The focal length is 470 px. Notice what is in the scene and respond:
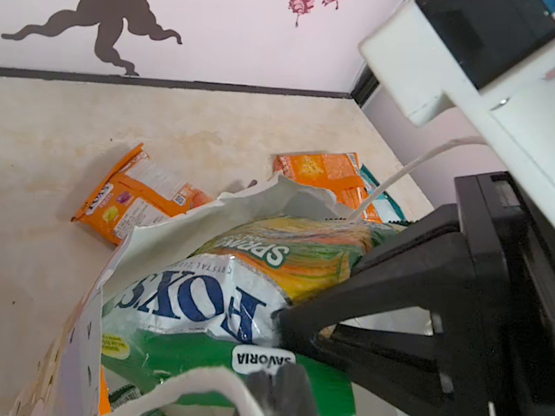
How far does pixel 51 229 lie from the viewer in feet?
1.583

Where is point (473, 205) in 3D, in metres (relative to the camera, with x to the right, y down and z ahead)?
(0.071, -0.002, 0.173)

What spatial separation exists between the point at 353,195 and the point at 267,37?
31.7 centimetres

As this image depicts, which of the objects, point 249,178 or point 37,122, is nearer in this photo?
point 37,122

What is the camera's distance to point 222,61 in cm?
79.8

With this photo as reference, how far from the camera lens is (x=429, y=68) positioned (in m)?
0.128

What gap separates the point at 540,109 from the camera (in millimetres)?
136

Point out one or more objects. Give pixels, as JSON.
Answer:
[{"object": "cord handle", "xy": [173, 391]}]

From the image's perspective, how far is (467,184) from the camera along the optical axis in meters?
0.191

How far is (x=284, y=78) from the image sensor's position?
920mm

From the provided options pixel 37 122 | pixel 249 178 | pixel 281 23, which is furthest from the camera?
pixel 281 23

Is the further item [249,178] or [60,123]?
[249,178]

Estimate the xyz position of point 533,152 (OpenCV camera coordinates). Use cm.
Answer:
(7.4, -1.6, 13.6)

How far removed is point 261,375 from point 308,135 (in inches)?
30.04

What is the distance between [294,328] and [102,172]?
0.434 metres

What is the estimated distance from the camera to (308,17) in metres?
0.828

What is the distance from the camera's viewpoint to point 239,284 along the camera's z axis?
0.193 metres

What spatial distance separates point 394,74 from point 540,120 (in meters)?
0.045
